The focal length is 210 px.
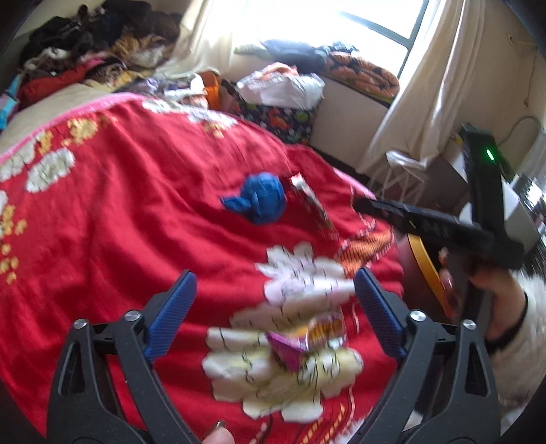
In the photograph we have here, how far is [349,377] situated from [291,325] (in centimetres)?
7.1

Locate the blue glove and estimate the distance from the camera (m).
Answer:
(258, 202), 0.226 m

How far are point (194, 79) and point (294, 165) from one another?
1270 millimetres

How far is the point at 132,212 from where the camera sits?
171mm

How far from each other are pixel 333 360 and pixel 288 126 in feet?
3.733

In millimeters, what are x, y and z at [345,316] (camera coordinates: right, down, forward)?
(69, 95, 176)

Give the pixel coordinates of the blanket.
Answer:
(137, 205)

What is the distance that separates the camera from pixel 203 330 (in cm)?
12.6

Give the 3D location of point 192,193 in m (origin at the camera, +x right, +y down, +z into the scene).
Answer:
(-0.092, -0.028, 0.230)

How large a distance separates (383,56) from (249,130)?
201.4cm

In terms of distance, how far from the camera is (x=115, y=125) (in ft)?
0.925

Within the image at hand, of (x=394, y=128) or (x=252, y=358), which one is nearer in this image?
(x=252, y=358)

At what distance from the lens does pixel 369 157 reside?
1.238 m

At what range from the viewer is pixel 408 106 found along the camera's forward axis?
960mm

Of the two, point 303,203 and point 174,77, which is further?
point 174,77

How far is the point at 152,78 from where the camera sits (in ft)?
3.243

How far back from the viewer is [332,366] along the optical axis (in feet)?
0.431

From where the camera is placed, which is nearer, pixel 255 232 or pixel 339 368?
pixel 339 368

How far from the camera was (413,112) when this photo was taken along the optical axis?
0.979 meters
